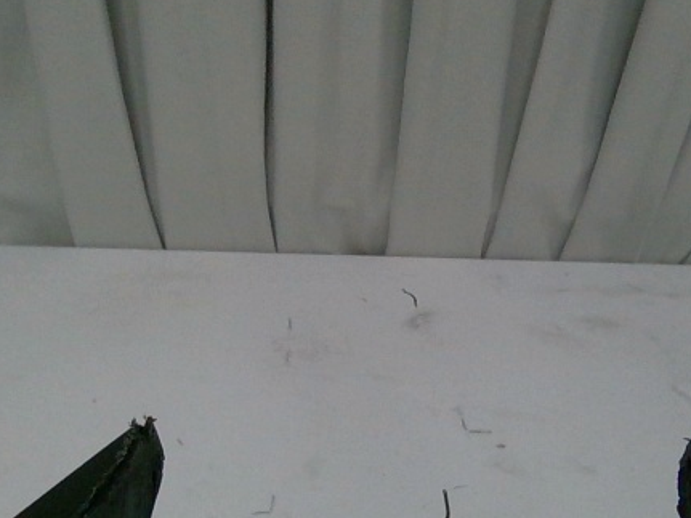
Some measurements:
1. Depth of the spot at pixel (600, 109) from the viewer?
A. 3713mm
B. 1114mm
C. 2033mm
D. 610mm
D. 610mm
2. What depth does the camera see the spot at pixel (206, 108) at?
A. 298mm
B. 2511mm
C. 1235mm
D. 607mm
D. 607mm
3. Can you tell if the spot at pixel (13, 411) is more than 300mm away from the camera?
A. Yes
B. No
A. Yes
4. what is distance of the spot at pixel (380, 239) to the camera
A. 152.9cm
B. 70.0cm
B. 70.0cm
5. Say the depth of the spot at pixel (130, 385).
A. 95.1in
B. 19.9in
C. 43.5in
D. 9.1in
B. 19.9in
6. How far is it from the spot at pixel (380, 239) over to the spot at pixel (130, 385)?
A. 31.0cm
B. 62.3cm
A. 31.0cm
